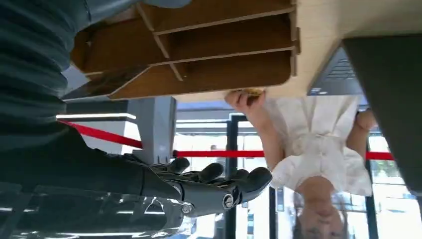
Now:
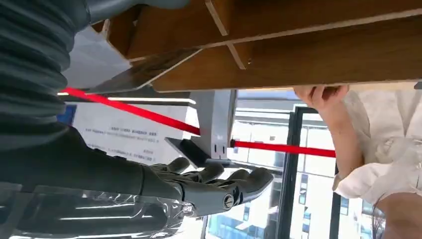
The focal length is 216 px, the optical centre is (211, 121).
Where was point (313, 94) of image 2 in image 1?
[240, 101]
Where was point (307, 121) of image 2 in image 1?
[242, 128]
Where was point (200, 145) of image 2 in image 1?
[142, 158]
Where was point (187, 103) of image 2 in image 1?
[125, 118]
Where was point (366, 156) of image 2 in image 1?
[286, 151]
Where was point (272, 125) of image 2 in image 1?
[211, 134]
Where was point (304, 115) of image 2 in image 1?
[239, 123]
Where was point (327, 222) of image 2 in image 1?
[266, 219]
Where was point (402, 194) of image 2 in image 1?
[312, 178]
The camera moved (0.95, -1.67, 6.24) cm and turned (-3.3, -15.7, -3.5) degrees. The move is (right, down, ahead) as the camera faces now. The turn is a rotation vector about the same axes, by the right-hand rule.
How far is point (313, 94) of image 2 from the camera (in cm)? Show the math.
Match in image 1: (240, 101)
Lens distortion: small
Without the rotation = (240, 101) rotated by (3.3, 15.7, 3.5) degrees = (306, 90)
Parallax in x = 306 − 313 = -7 px, too small to triangulate
Depth ≈ 45.8 cm
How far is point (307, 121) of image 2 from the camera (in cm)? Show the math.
Match in image 1: (242, 128)
Lens distortion: small
Without the rotation = (242, 128) rotated by (3.3, 15.7, 3.5) degrees = (306, 119)
Parallax in y = 119 − 121 = -2 px, too small to triangulate
Depth ≈ 341.1 cm
